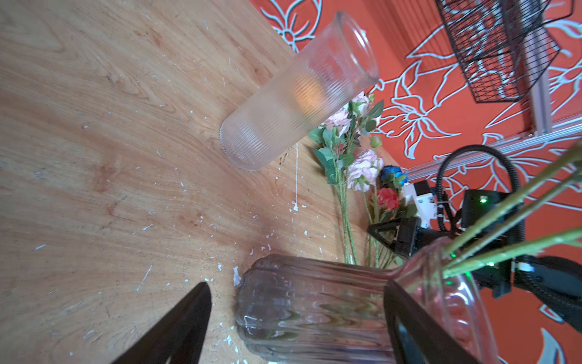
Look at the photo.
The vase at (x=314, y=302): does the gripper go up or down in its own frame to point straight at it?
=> Down.
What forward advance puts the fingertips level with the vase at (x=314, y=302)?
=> Approx. 1.9 inches.
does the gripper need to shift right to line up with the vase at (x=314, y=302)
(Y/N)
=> Y
